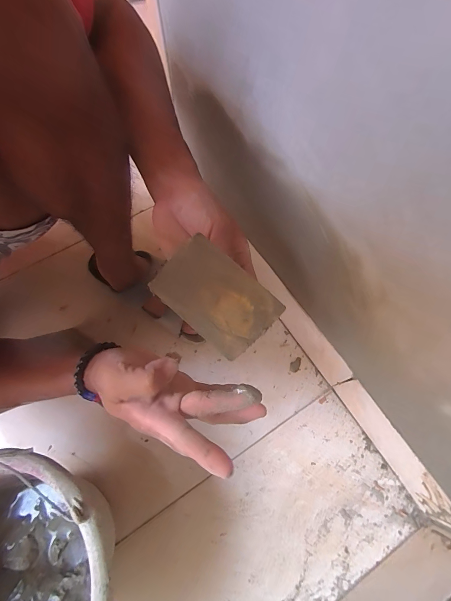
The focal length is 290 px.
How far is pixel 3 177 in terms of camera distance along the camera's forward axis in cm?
24.6

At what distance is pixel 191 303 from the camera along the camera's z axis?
231 mm

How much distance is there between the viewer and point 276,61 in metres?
0.231

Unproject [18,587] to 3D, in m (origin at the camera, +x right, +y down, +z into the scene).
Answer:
(-0.244, 0.338, 0.336)

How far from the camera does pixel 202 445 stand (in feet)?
0.681

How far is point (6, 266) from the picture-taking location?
55.3cm

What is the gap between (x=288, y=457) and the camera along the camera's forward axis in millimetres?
430

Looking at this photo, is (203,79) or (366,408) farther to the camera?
(366,408)

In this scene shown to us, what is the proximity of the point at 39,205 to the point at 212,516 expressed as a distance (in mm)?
447

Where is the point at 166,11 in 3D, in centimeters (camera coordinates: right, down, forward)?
(-6.8, -33.5, 33.2)

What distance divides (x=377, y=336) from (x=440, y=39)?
0.231 metres

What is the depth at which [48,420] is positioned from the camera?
460 millimetres

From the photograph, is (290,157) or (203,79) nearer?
(290,157)

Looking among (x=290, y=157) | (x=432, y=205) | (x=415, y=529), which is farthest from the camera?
(x=415, y=529)

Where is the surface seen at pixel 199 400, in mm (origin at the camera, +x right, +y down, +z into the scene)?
(-21, 82, 235)

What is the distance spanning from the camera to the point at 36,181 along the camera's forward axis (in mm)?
238

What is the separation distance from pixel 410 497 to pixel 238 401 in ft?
1.219

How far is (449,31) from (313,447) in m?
0.461

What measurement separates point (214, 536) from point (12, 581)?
243 mm

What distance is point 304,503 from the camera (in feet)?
1.337

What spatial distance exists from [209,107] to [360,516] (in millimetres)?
585

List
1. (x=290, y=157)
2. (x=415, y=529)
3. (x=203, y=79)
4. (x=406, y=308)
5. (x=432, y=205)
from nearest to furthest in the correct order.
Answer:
(x=432, y=205)
(x=406, y=308)
(x=290, y=157)
(x=203, y=79)
(x=415, y=529)

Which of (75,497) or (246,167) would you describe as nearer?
(75,497)
